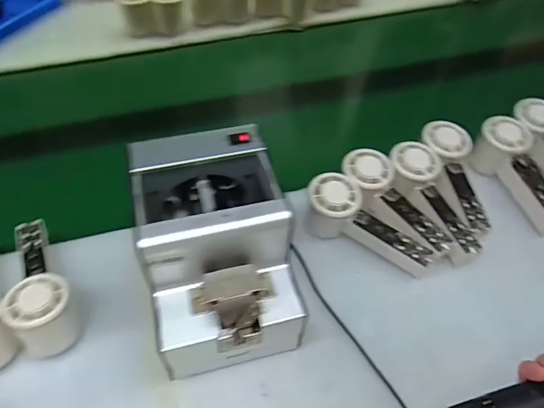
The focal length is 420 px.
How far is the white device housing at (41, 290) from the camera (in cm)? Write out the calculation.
Endpoints: (15, 227), (68, 348)
Real span ≈ 13.1 cm
Apparent span = √((68 - 15)² + (348 - 227)²) = 132 px
Depth = focal length × real span / apparent span = 420 × 13.1 / 132 = 41.7 cm
